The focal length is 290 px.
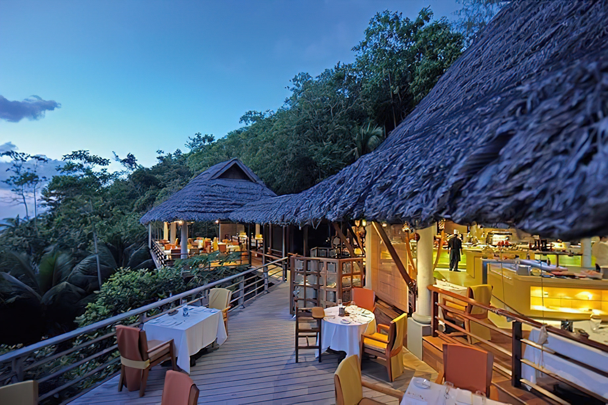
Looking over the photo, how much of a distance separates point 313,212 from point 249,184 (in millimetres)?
11927

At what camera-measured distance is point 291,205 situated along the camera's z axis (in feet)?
26.4

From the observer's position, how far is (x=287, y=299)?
9.39m

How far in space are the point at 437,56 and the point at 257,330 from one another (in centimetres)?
1450

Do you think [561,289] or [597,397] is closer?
[597,397]

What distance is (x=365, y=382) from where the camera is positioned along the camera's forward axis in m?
3.23

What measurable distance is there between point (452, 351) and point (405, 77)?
51.6 ft

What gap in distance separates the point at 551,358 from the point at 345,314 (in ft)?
9.88

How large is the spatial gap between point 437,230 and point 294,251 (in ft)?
26.3

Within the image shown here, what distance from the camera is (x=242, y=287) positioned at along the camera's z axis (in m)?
8.60

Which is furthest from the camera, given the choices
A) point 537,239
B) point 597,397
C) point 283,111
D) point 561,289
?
point 283,111

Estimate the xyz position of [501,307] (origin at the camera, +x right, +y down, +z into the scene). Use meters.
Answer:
(4.98, 2.66, 7.24)

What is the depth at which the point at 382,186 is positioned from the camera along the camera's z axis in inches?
133

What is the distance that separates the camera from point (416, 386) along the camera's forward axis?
299 cm

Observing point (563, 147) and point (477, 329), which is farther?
point (477, 329)

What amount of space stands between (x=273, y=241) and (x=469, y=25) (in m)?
13.4

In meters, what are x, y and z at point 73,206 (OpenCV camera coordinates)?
(-14.01, 0.26, 17.45)

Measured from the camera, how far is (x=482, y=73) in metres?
4.10

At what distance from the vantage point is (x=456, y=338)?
4.83 meters

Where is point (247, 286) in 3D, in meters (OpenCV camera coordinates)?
(-1.68, 2.49, 8.54)

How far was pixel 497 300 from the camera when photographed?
24.2 ft

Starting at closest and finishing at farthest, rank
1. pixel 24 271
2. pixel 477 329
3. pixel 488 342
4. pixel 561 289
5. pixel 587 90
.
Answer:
pixel 587 90 < pixel 488 342 < pixel 477 329 < pixel 561 289 < pixel 24 271
